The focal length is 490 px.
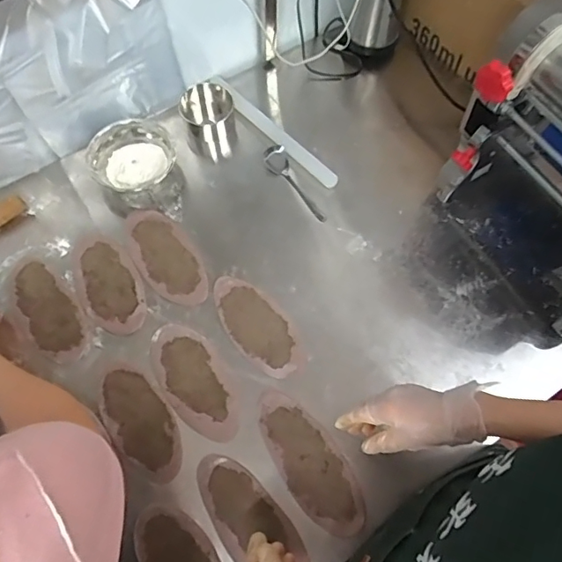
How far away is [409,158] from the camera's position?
1.02 m

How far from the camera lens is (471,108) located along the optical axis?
0.68m

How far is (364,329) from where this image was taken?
76.0 centimetres

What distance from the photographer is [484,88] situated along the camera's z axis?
1.879ft

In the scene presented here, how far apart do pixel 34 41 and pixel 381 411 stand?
2.185 feet

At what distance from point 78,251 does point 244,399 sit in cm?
36.3

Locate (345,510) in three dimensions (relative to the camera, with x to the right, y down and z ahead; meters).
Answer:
(0.087, 0.308, 0.660)

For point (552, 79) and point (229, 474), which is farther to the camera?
point (229, 474)

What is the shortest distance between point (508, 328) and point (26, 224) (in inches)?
31.38

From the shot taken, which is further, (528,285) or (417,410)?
(528,285)

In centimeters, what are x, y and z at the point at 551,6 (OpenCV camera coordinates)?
(32.6, -33.0, 59.2)

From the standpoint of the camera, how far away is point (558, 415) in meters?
0.50

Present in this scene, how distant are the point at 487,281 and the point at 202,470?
527 mm

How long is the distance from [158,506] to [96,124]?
0.64 meters

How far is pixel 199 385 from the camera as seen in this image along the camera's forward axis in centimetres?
71.9

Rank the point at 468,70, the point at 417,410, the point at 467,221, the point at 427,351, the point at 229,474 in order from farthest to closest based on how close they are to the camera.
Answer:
the point at 468,70 → the point at 467,221 → the point at 427,351 → the point at 229,474 → the point at 417,410

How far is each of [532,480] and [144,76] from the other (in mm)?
805

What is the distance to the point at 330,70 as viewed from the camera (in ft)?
3.20

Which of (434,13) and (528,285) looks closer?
(528,285)

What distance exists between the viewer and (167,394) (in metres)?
0.71

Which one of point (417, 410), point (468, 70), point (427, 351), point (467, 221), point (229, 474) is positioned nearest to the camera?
point (417, 410)

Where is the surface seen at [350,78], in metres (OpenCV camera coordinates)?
(0.136, -0.398, 0.968)

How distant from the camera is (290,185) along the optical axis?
33.89 inches
